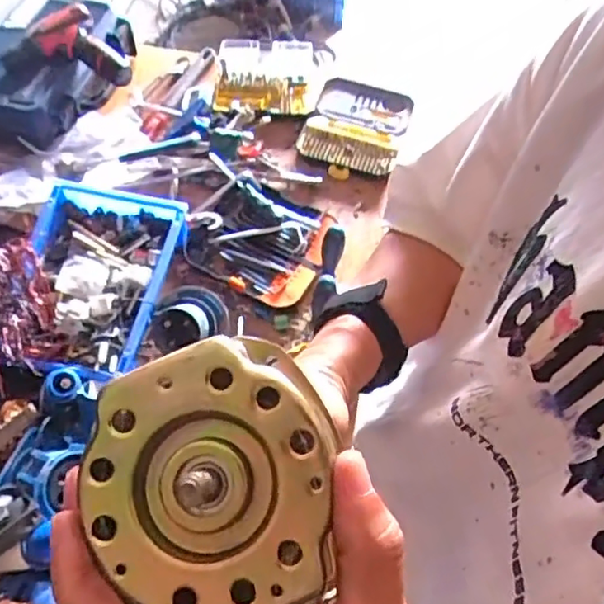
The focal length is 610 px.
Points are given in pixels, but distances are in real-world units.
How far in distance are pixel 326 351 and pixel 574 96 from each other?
199 millimetres

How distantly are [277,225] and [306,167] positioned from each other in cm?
18.9

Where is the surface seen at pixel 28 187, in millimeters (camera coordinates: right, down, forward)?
(-470, -196, 1045)

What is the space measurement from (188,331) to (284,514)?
0.71m

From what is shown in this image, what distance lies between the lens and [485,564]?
352mm

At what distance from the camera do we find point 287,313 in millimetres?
988

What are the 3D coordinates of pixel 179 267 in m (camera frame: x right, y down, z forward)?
(-0.209, -0.058, 1.035)

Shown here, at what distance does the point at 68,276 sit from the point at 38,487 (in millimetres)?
333

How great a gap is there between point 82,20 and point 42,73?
6.15 inches

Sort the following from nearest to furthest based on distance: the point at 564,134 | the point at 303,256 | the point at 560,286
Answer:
the point at 560,286 < the point at 564,134 < the point at 303,256

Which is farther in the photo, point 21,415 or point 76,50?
point 76,50

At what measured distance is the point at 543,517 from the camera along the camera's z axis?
0.30m

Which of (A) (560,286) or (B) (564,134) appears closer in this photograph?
(A) (560,286)

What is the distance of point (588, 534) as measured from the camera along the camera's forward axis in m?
0.27

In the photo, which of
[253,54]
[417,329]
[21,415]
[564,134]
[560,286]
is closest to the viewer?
[560,286]

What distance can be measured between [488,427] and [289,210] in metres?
0.78

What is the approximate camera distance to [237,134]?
120.2cm

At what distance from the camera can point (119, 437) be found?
0.19m

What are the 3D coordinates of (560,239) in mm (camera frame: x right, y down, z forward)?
(126, -30, 297)

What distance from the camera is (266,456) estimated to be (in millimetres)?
190

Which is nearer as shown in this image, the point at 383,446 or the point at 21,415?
the point at 383,446

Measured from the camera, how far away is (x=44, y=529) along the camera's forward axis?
0.69 metres

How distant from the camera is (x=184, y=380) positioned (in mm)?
192
